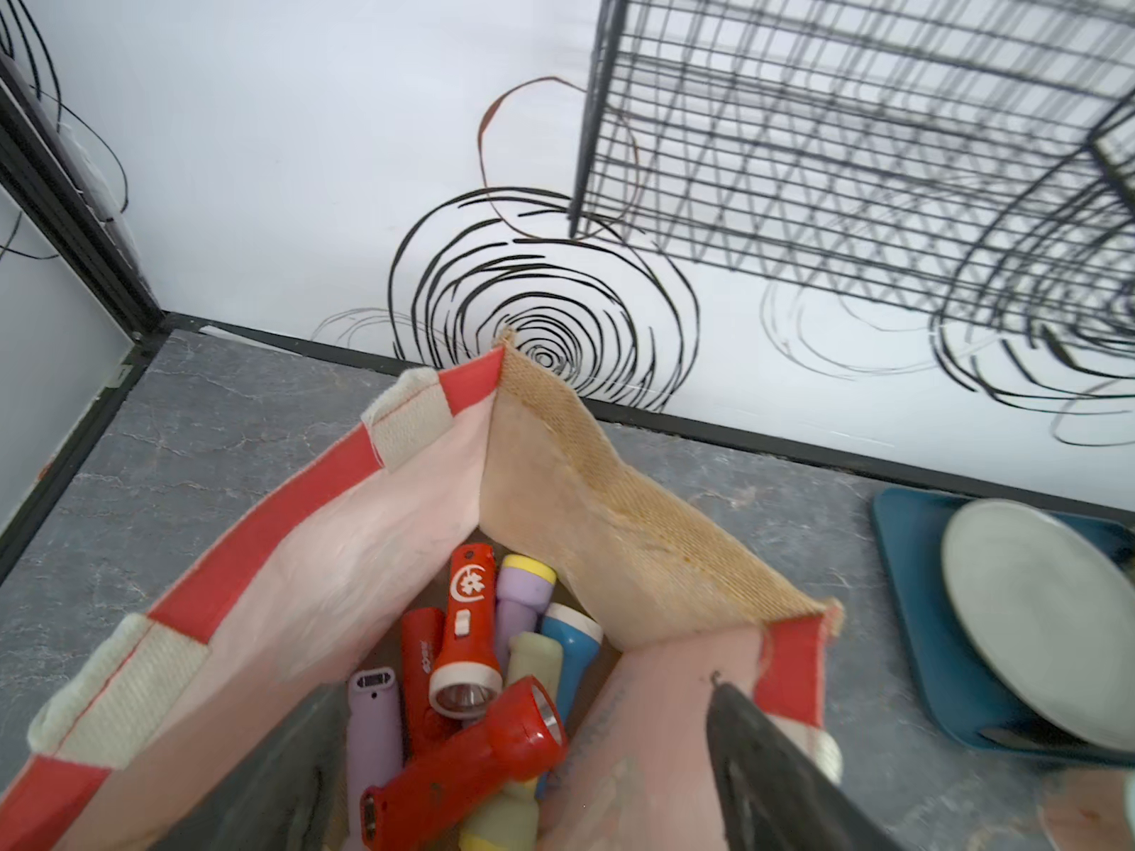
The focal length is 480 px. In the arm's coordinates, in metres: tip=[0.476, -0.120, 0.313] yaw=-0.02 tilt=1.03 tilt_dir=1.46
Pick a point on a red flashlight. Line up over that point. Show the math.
Red flashlight: pixel (514, 746)
Where the gripper would land: (473, 727)
Gap right in the image ≈ 0.021 m
Gap up in the image ≈ -0.009 m
Image right, in the arm's axes = (cos(yaw), sin(yaw)) = (cos(-0.02), sin(-0.02)) = (1.000, -0.020)
Image up, in the arm's axes = (-sin(yaw), cos(yaw)) = (0.020, 1.000)
Move = gap right × image right + gap up × image up = 0.021 × (1.000, -0.020) + (-0.009) × (0.020, 1.000) = (0.021, -0.009) m
Goal = tip + move = (0.476, -0.120) + (0.021, -0.009) = (0.497, -0.129) m
Distance to move = √(0.021² + (-0.009)²) = 0.023 m
Lined up to begin with (within 0.02 m)? 0.023 ≥ 0.02, so no
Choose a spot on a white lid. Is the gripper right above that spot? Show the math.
White lid: pixel (557, 610)
Where the gripper would land: (473, 727)
Gap right in the image ≈ 0.063 m
Gap up in the image ≈ 0.073 m
Image right, in the arm's axes = (cos(yaw), sin(yaw)) = (cos(-0.02), sin(-0.02)) = (1.000, -0.020)
Image up, in the arm's axes = (-sin(yaw), cos(yaw)) = (0.020, 1.000)
Move = gap right × image right + gap up × image up = 0.063 × (1.000, -0.020) + 0.073 × (0.020, 1.000) = (0.064, 0.072) m
Goal = tip + move = (0.476, -0.120) + (0.064, 0.072) = (0.540, -0.048) m
Distance to move = √(0.064² + 0.072²) = 0.096 m
Lined up (within 0.02 m)? 0.096 ≥ 0.02, so no
